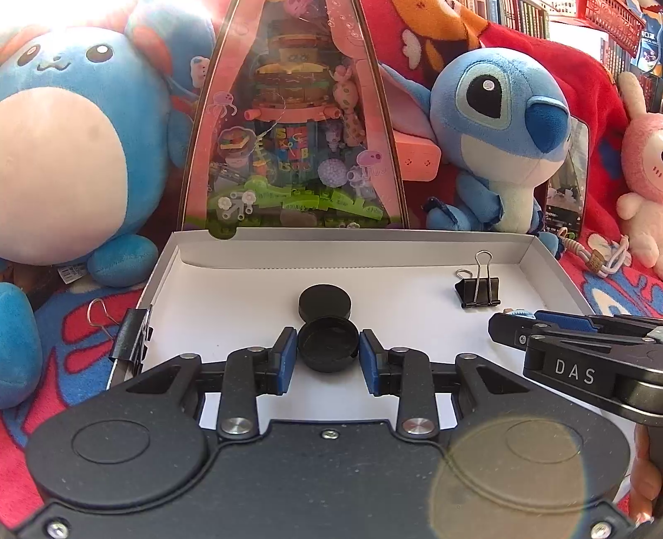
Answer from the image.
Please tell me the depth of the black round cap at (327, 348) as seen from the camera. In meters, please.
0.167 meters
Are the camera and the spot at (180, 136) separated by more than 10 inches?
no
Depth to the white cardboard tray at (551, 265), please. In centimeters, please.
21.3 centimeters
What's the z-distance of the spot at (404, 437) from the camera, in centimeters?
5.7 centimeters
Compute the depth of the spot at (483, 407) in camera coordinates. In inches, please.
2.4 inches
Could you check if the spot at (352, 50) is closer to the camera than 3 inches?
no
